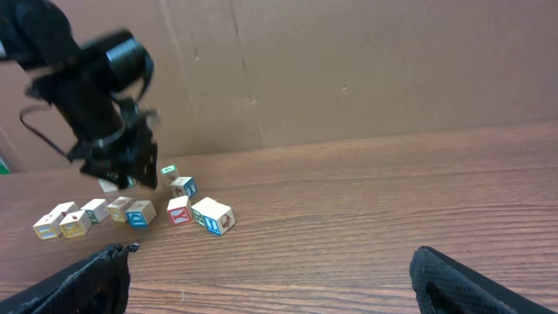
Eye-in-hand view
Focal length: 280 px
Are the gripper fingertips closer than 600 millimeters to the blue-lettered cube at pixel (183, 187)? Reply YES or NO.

YES

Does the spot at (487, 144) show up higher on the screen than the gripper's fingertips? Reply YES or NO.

YES

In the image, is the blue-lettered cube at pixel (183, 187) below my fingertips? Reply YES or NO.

NO

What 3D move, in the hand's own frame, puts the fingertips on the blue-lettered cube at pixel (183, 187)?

166 millimeters left, then 185 millimeters down, then 357 millimeters forward

